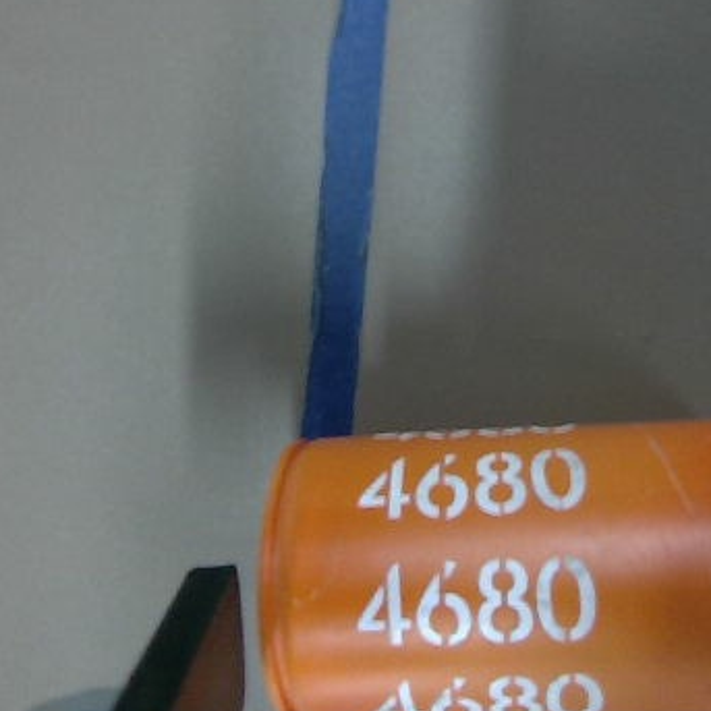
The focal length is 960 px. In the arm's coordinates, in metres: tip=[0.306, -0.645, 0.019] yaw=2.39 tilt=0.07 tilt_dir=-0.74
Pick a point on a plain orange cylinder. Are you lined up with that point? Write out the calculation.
Plain orange cylinder: pixel (521, 573)
Going straight down, the gripper lands at: (525, 584)
Error right in the image ≈ -0.001 m
Error up in the image ≈ 0.011 m
Image right, in the arm's axes = (cos(yaw), sin(yaw)) = (cos(2.39), sin(2.39)) = (-0.731, 0.683)
Image up, in the arm's axes = (-sin(yaw), cos(yaw)) = (-0.683, -0.731)
Move = error right * image right + error up * image up = -0.001 * (-0.731, 0.683) + 0.011 * (-0.683, -0.731) = (-0.007, -0.009) m
New position = tip + move = (0.306, -0.645) + (-0.007, -0.009) = (0.299, -0.654) m
Length of the move = sqrt((-0.007)^2 + (-0.009)^2) = 0.011 m
Lined up (within 0.02 m)? 0.011 < 0.02, so yes
